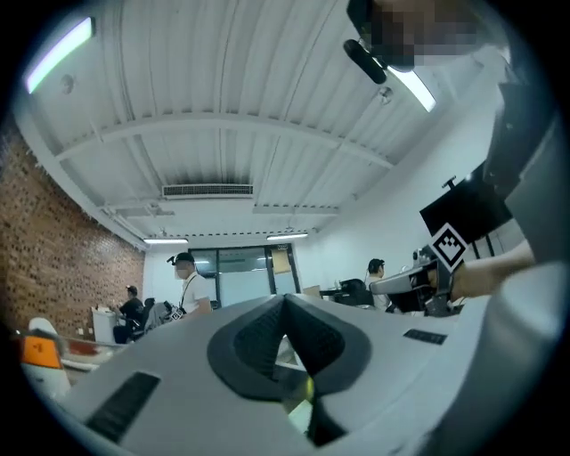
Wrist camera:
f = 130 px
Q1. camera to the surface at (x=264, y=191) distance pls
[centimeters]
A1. 310.1

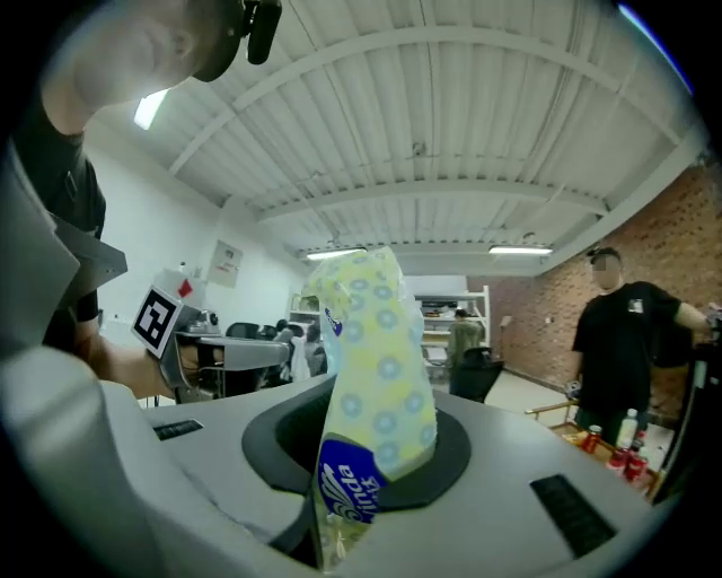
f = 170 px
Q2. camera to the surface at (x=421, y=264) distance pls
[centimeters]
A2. 514.7

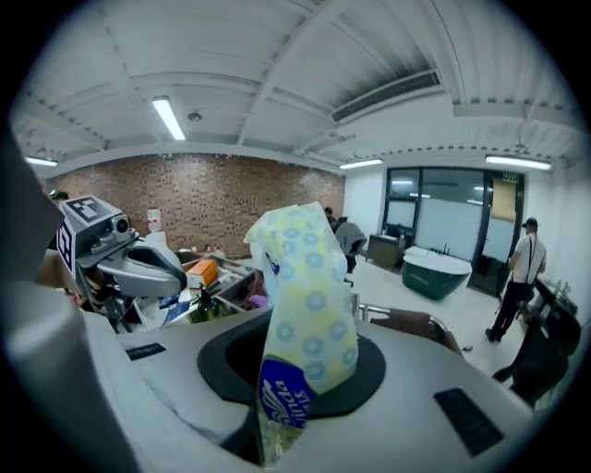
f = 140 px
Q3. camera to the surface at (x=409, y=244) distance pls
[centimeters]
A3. 390.0

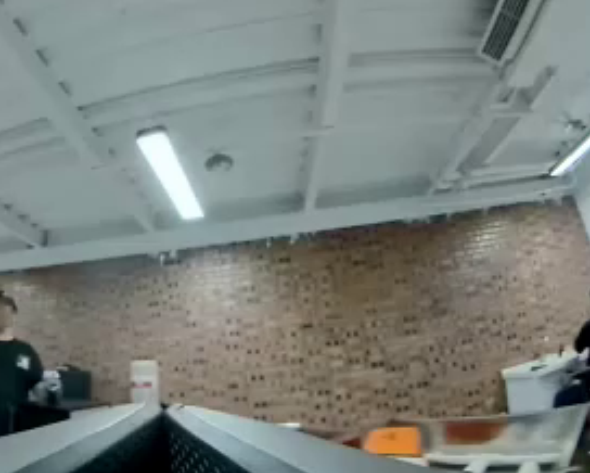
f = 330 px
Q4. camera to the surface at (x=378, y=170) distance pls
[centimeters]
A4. 395.6

